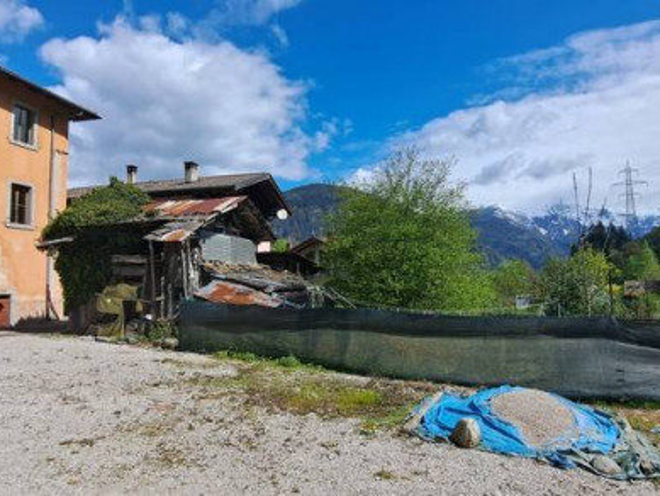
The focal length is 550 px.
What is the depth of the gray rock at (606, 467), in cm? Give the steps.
Edge pixels: (591, 456), (621, 475)
True size ≈ 38.6 cm
Size in the image = sqrt((621 - 591)^2 + (475 - 456)^2) = 36 px
Distance from the camera = focal length * true size / size in the image = 550 * 38.6 / 36 = 589.7 cm
